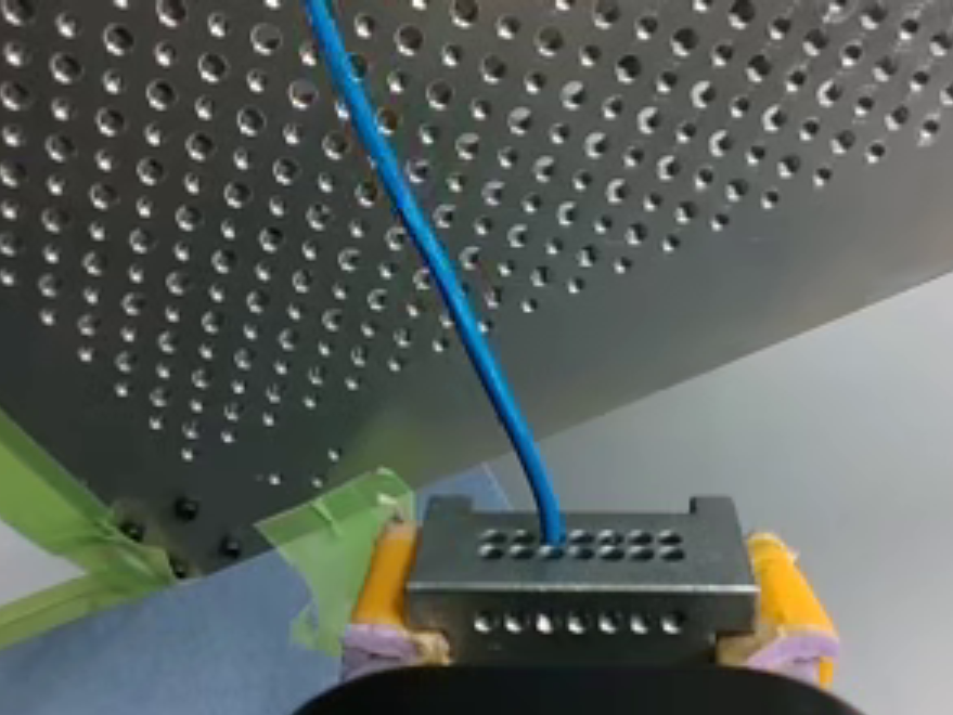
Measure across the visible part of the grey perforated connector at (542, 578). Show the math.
Physical size ≈ 3.9 cm
Edge pixels: (411, 577), (753, 582)
Size in the image = √((753 - 411)² + (582 - 577)²) = 342 px
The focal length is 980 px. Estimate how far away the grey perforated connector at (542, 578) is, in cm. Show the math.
Depth = focal length · physical size / size in the image = 980 · 3.9 / 342 = 11.2 cm
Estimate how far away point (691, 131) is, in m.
0.349
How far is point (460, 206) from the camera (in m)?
0.356
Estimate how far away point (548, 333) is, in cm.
39.8
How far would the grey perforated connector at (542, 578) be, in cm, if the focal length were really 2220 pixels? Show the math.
Depth = focal length · physical size / size in the image = 2220 · 3.9 / 342 = 25.3 cm
